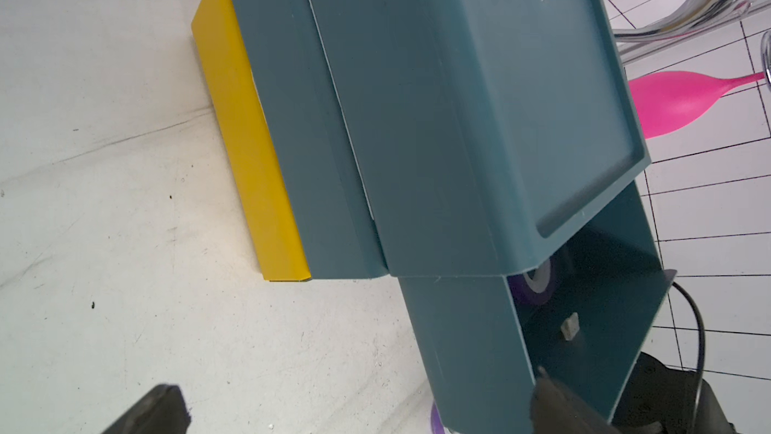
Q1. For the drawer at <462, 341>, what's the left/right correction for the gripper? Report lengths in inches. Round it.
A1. Approximately 2 in right.

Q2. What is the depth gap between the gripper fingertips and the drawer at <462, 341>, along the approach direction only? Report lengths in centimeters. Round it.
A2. Looks like 5 cm.

